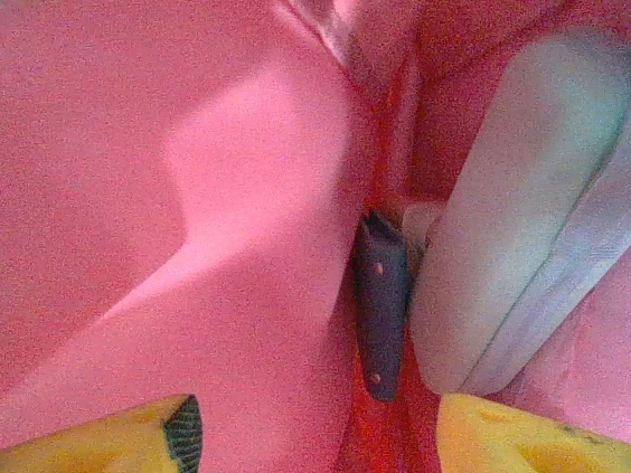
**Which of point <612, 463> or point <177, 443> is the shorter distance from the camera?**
point <612, 463>

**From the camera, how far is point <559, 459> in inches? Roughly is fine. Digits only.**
3

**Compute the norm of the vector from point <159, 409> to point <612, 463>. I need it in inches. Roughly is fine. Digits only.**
3

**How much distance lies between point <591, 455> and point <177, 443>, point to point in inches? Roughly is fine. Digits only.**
3

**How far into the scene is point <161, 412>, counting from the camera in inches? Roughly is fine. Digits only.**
3

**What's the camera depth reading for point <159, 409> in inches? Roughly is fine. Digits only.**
3

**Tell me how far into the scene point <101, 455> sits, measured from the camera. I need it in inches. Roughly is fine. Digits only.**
3

